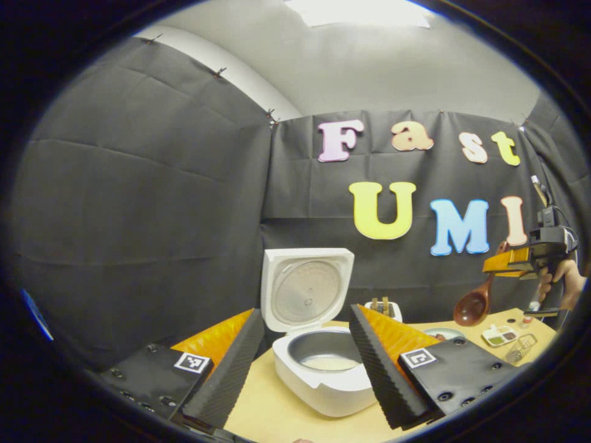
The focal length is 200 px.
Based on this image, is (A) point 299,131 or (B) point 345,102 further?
(B) point 345,102

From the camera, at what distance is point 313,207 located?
1124mm

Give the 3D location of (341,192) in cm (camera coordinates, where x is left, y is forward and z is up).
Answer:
(-26.1, 107.6, 18.4)

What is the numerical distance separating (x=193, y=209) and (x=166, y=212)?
0.143m

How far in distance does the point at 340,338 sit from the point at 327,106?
3.275m

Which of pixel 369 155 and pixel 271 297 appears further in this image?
pixel 369 155

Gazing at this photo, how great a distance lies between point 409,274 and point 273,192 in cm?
97.5

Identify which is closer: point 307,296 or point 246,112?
point 307,296

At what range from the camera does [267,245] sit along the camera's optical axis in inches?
46.37

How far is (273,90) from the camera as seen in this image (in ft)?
7.437

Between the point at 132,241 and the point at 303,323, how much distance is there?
26.26 inches

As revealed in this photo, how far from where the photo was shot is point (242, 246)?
1.063 metres

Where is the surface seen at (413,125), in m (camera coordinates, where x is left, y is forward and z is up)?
(-0.750, 0.952, 0.710)

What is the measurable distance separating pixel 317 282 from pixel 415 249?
633mm

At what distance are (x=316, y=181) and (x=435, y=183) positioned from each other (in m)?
0.704

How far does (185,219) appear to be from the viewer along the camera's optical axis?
0.759m

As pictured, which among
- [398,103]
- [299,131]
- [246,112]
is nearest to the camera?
[246,112]

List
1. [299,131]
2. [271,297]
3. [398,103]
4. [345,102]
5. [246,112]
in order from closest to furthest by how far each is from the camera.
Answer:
[271,297] < [246,112] < [299,131] < [398,103] < [345,102]

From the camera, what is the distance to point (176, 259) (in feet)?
2.316

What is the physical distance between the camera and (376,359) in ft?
0.232

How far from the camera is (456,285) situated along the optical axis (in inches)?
27.18

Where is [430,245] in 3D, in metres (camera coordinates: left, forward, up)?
(-0.673, 0.812, -0.133)

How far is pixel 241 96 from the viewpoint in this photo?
1.055 m
